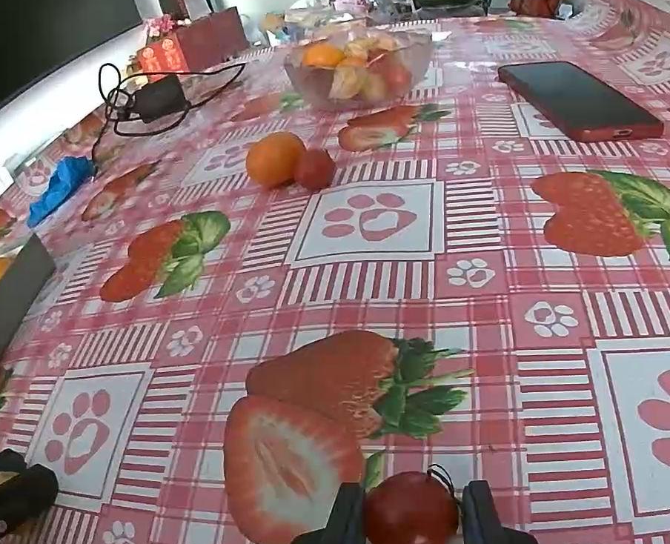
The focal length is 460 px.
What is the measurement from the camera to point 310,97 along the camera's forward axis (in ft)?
1.232

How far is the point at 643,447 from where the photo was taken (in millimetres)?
108

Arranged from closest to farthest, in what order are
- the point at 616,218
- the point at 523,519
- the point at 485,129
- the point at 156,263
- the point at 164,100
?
the point at 523,519 < the point at 616,218 < the point at 156,263 < the point at 485,129 < the point at 164,100

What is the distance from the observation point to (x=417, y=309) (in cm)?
17.6

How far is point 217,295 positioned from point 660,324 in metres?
0.195

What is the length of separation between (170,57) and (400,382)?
8.833 ft

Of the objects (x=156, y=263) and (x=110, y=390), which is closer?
(x=110, y=390)

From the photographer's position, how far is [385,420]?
0.141 meters

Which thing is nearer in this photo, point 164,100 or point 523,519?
point 523,519

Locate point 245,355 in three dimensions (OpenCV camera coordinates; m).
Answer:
(-0.037, 0.032, 0.181)

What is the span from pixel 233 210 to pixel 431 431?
198 millimetres

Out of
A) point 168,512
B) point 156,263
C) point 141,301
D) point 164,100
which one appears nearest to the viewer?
point 168,512

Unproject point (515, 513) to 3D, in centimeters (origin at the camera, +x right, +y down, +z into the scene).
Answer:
(4.9, 6.6, 10.6)

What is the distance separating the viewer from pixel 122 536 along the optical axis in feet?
0.435

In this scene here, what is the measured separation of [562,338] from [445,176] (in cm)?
13.0

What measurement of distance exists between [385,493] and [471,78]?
0.382 m

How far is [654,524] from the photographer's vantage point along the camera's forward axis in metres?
0.089

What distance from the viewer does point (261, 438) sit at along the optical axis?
0.149m

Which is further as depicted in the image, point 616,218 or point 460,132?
point 460,132

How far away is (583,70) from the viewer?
1.110 ft

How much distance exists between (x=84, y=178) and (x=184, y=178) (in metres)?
0.222

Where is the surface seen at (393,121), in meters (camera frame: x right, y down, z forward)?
(0.040, -0.113, 0.328)

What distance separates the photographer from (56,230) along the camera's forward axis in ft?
1.282
